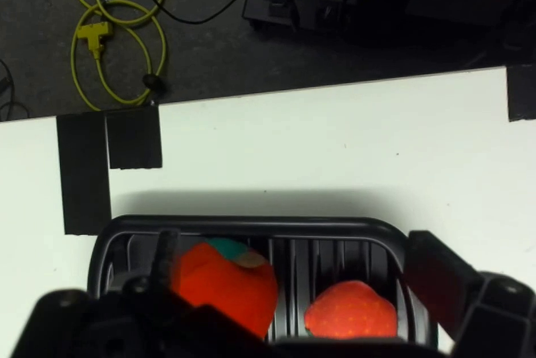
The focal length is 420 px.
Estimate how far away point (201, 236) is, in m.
0.313
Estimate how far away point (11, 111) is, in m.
1.452
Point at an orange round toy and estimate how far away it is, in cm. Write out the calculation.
Location: (348, 313)
Edge pixels: (305, 312), (394, 307)
Size in the image = sqrt((394 - 305)^2 + (312 - 307)^2) = 89 px
Physical size: about 5.5 cm
Depth = focal length * physical size / size in the image = 420 * 5.5 / 89 = 26.0 cm
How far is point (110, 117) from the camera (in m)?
0.356
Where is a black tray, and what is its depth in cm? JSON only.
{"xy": [323, 251], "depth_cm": 29.3}
